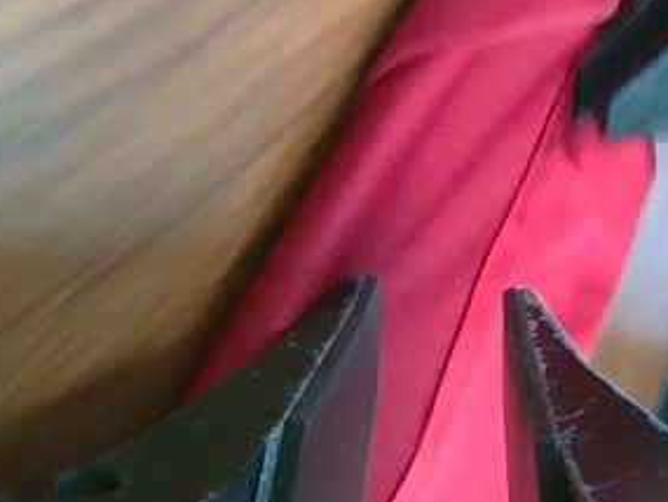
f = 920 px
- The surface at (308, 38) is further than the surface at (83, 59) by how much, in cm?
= 3.2
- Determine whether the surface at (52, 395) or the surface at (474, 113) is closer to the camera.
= surface at (52, 395)
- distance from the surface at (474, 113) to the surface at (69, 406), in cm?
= 9.2
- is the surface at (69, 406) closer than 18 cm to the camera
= yes
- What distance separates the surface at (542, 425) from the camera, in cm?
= 8.8
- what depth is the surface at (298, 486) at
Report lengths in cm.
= 8.8
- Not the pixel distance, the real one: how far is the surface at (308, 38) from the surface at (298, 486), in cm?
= 6.6
